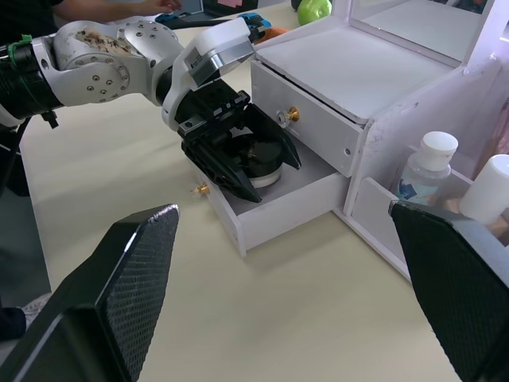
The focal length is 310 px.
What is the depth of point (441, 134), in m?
0.225
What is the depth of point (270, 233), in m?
0.285
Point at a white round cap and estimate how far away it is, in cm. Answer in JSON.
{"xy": [439, 145], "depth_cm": 21.9}
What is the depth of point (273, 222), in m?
0.275
